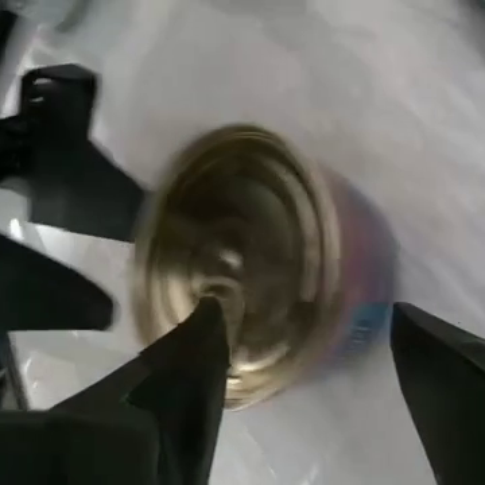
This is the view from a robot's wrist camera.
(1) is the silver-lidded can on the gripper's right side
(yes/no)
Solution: no
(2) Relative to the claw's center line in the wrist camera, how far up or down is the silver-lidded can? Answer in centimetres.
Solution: 1.2 centimeters up
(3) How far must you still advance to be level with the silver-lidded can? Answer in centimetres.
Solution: 2.5 centimeters
